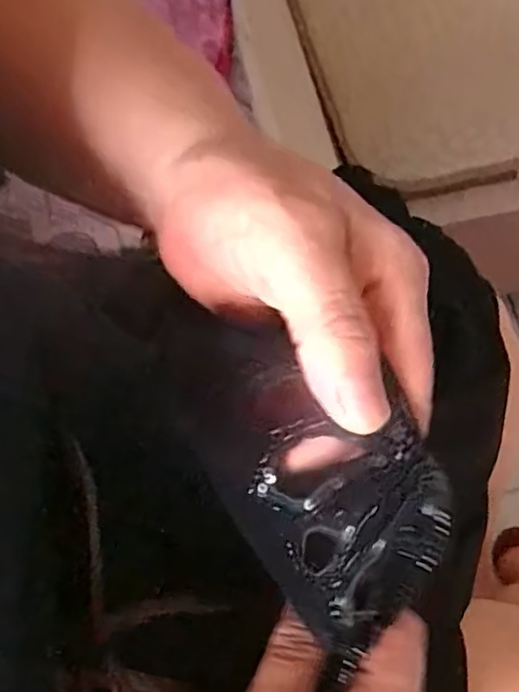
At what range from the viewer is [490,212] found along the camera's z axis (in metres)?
0.73

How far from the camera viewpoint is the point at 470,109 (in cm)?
67.5

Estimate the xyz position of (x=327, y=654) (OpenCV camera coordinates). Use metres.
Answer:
(0.023, 0.108, 0.208)

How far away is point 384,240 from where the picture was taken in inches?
7.72

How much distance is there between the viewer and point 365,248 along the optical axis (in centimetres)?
19.5

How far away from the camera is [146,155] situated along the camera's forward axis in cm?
22.8

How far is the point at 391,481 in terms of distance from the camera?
18.0 centimetres

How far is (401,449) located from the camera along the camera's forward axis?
18.1 cm

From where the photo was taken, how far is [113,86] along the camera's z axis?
23.1 cm

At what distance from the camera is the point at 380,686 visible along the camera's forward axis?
190mm
